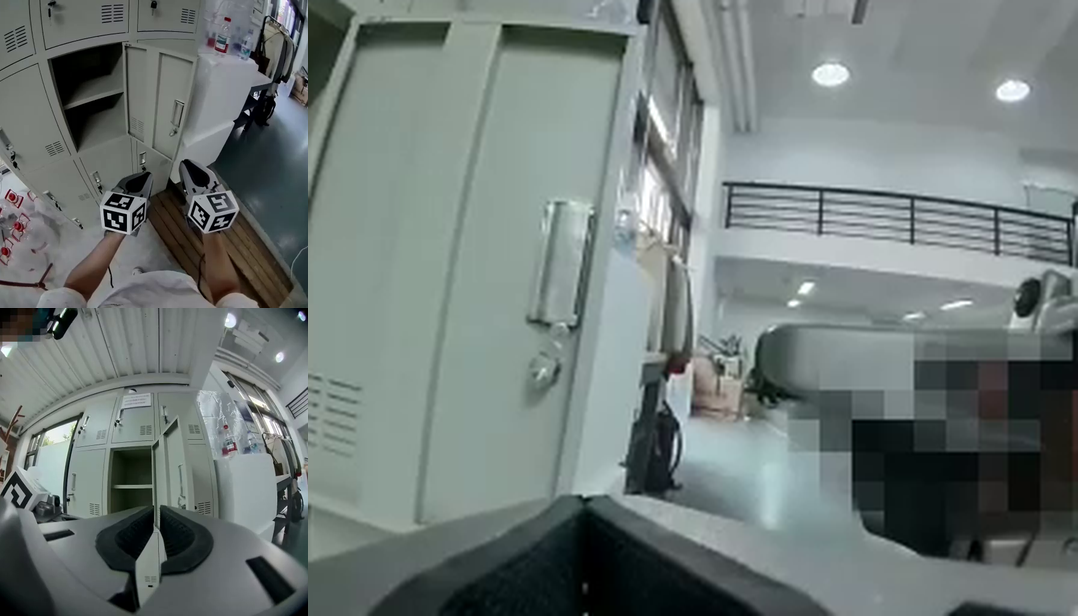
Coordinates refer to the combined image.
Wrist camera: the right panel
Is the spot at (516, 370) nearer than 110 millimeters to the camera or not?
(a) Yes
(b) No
(b)
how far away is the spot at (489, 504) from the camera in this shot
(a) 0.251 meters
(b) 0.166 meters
(a)
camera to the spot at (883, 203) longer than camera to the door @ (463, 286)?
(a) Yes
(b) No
(a)
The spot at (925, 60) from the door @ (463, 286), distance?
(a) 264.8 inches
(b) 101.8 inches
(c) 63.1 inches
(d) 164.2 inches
(a)
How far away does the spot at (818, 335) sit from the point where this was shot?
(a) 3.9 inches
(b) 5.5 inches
(b)
